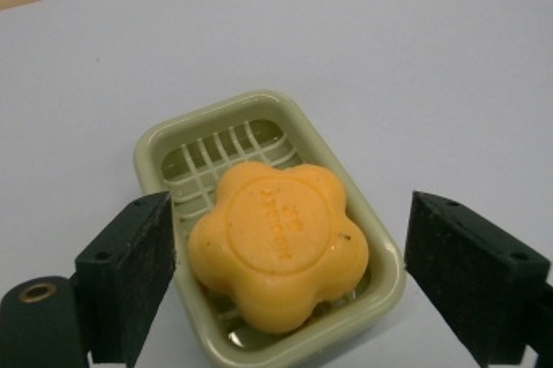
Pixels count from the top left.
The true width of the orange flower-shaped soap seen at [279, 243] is 6cm.
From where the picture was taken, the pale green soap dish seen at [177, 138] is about 17cm away.
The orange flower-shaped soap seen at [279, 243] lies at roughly 12cm from the camera.
